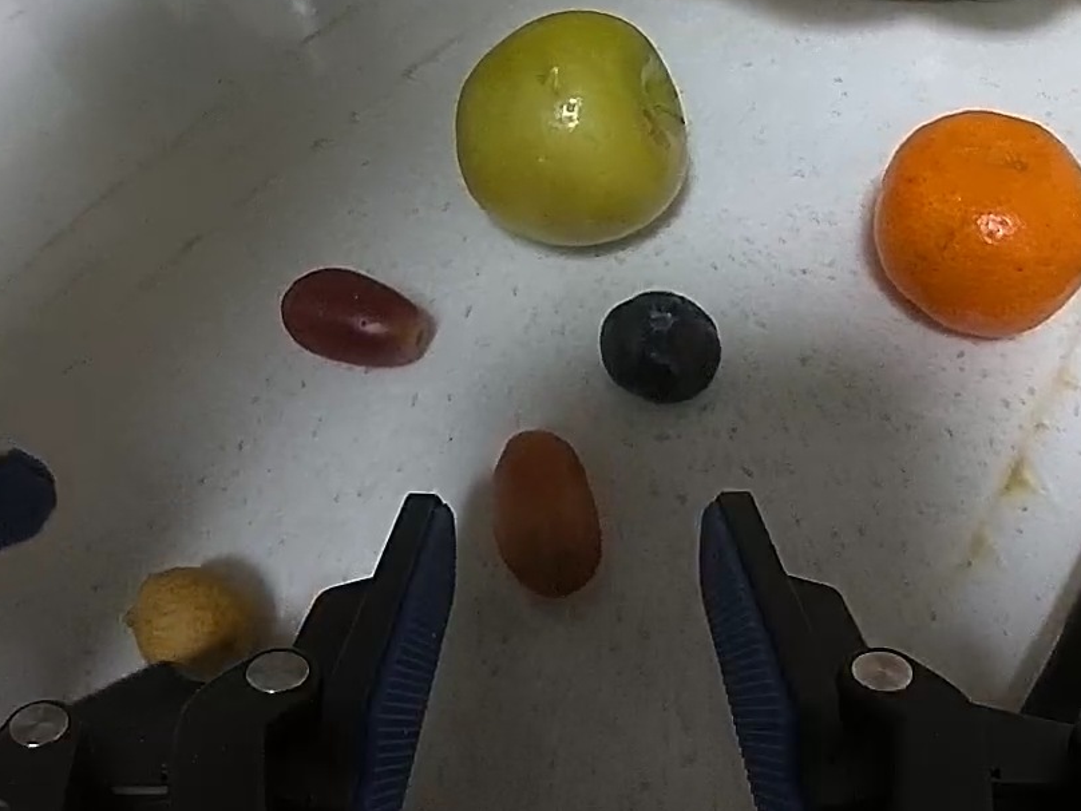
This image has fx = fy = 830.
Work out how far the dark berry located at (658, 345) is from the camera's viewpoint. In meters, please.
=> It's 0.148 m away.
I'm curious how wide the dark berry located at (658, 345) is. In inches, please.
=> Probably around 0.9 in.
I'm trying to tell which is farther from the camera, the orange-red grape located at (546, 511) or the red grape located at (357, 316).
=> The red grape is the more distant one.
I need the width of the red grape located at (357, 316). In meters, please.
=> That'd be about 0.018 m.
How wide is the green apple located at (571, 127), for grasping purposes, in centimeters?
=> It's about 4.6 cm across.
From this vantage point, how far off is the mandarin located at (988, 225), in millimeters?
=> Close to 132 mm.
